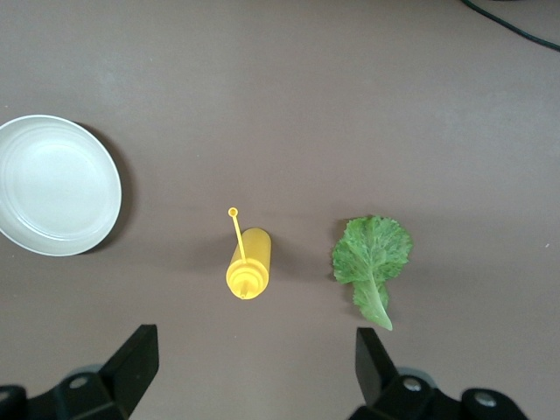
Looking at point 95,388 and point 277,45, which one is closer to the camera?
point 95,388

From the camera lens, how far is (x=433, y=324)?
1.794 feet

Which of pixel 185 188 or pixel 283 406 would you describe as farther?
pixel 283 406

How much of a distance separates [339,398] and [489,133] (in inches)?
19.09

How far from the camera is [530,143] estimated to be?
1.597ft

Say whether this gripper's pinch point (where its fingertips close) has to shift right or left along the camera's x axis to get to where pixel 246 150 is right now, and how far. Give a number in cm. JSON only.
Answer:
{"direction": "left", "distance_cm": 4.1}

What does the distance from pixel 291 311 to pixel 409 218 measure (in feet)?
0.765

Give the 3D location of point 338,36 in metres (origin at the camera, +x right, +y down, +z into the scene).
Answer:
(0.075, -0.237, 0.455)

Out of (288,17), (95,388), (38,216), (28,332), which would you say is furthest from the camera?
(28,332)

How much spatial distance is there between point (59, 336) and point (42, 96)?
1.220 ft

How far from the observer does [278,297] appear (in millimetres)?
534

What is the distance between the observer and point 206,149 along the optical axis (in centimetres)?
48.5

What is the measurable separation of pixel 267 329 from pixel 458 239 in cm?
33.0

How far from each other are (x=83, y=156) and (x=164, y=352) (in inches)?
13.02

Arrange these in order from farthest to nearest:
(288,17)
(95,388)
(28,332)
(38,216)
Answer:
1. (28,332)
2. (38,216)
3. (288,17)
4. (95,388)

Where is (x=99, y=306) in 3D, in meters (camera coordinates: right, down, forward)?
(-0.291, 0.151, 0.534)

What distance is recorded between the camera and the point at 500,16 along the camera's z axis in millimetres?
452

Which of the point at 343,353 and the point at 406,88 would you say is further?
the point at 343,353

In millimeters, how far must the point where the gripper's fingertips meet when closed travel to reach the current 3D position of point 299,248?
356

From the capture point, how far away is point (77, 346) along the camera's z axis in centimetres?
54.8

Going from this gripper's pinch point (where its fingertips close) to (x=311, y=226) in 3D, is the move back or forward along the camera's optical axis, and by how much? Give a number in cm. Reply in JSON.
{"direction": "forward", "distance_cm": 34.7}

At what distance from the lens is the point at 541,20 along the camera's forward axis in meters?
0.453

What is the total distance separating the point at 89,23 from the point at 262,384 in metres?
0.600

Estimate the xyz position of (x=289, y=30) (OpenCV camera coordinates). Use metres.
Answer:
(0.009, -0.244, 0.453)

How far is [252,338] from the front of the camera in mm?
548

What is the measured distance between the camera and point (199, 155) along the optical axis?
48.6 cm

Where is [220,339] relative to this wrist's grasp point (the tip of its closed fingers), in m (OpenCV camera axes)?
(-0.089, 0.147, 0.384)
